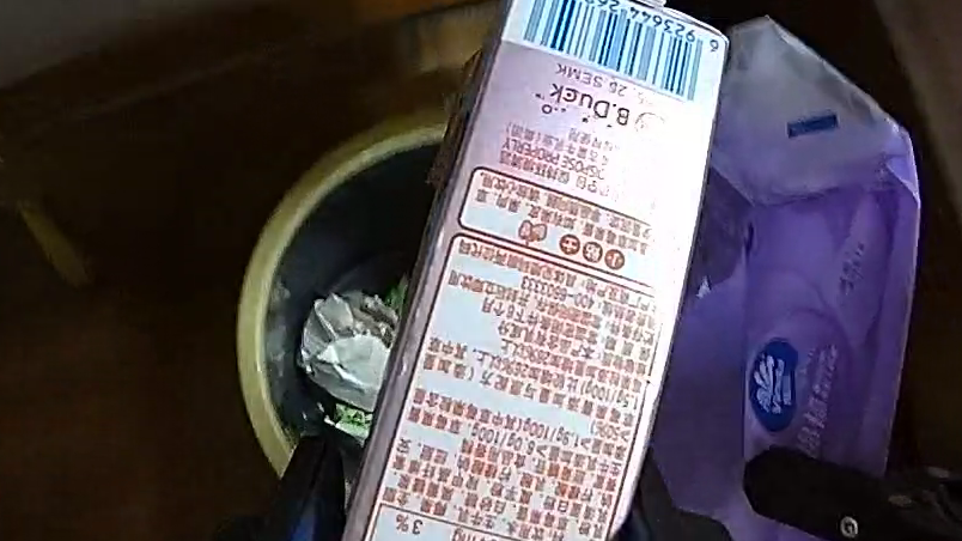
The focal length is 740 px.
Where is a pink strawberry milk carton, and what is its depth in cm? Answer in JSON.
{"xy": [524, 372], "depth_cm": 9.8}
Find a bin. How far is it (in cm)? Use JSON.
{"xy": [273, 277], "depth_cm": 34.4}
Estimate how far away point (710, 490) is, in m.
0.19
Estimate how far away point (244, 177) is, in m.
0.59
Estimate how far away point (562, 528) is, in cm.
9.5
